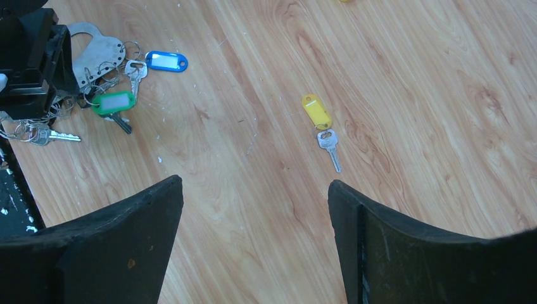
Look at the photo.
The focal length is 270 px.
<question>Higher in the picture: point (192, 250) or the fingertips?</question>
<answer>The fingertips</answer>
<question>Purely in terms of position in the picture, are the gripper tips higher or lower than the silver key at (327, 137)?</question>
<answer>Lower</answer>
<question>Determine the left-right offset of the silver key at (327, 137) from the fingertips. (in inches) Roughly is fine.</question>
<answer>Right: 3 inches</answer>
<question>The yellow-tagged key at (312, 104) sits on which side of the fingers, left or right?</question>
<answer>Right</answer>
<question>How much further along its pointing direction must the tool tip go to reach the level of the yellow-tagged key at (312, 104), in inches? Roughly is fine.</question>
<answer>Around 7 inches</answer>
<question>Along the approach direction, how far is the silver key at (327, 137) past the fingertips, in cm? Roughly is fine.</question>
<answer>Around 14 centimeters</answer>
